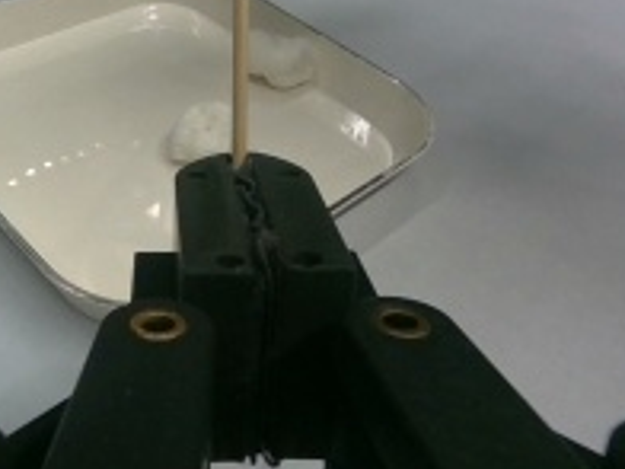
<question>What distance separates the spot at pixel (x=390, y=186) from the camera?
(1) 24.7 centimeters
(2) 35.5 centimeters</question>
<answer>1</answer>
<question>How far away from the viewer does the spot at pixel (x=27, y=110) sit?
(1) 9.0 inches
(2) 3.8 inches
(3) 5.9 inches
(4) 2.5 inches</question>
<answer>1</answer>
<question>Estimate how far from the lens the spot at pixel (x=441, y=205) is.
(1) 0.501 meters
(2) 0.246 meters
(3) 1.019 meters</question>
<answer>2</answer>
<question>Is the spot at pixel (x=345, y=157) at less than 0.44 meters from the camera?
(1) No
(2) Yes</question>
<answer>2</answer>
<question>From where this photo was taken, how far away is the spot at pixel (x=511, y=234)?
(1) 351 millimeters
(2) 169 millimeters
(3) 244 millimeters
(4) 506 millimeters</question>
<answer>3</answer>
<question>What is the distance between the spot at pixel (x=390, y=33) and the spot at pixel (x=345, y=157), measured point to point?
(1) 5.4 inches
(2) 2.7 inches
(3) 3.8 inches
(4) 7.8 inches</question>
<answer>3</answer>
